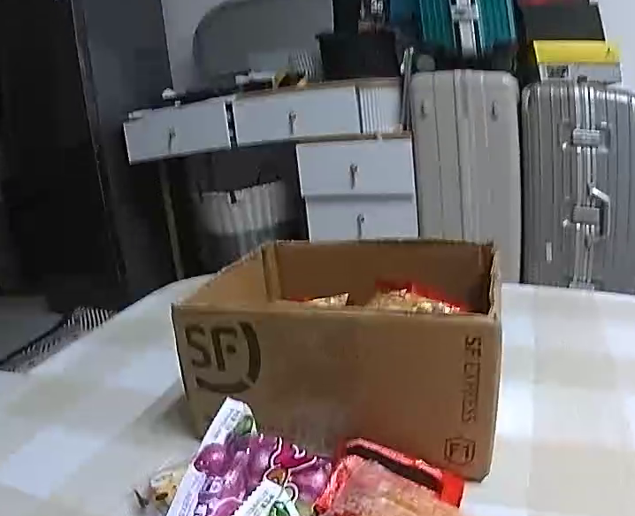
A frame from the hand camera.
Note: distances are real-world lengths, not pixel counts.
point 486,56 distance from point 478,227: 0.58 m
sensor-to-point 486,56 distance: 1.65 m
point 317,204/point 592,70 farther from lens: point 317,204
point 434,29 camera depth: 1.68 m
